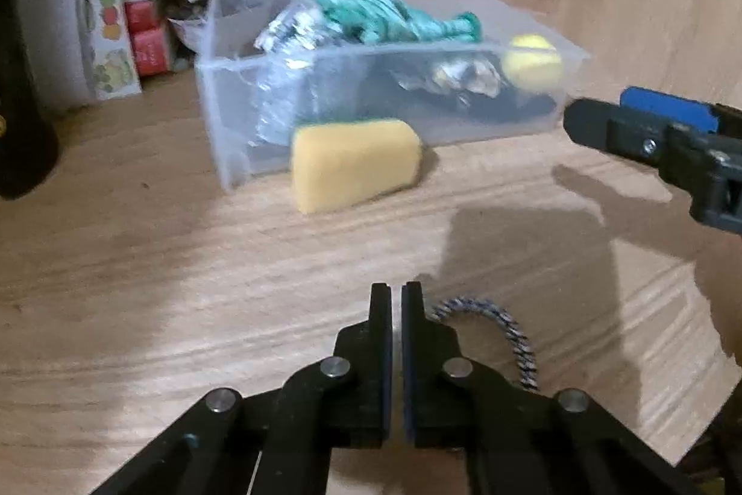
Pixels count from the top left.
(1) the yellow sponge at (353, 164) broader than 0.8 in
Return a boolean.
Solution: true
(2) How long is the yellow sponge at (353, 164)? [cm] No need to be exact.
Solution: 7 cm
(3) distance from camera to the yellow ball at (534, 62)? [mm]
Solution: 217 mm
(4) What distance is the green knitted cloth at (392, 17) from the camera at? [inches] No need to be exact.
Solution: 7 in
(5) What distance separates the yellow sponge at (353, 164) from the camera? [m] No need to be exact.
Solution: 0.18 m
